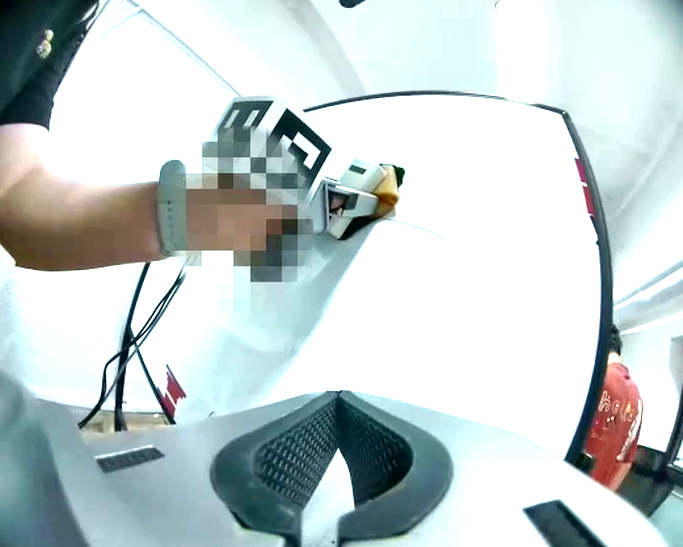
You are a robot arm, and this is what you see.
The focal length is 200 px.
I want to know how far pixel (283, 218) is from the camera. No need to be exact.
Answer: 7 inches
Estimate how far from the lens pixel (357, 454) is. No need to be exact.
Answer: 3 inches
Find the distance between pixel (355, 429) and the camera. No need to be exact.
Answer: 3 inches
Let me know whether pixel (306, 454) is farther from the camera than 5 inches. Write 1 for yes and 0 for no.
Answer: 0
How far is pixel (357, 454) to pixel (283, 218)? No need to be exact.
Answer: 7 inches
